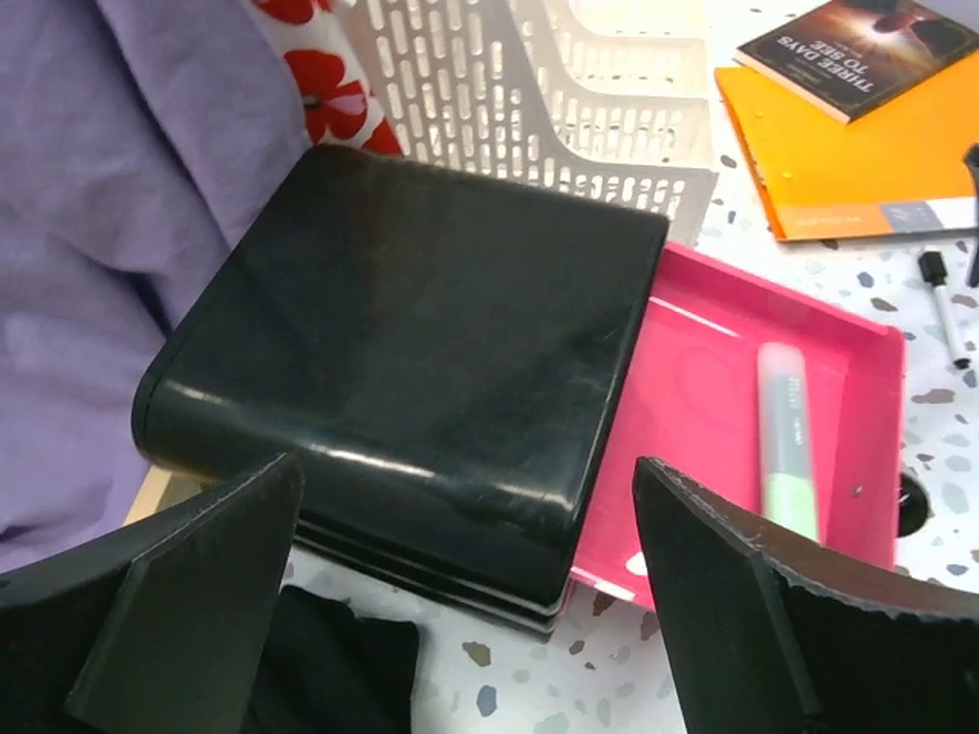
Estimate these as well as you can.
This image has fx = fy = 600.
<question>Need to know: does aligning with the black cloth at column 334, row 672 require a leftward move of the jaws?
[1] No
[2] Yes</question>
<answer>2</answer>
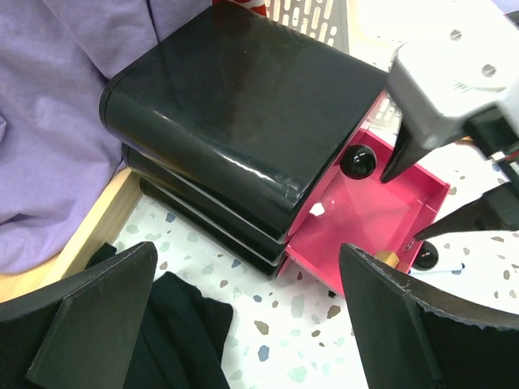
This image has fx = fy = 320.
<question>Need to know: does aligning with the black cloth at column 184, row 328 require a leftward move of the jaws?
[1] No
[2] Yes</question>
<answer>2</answer>
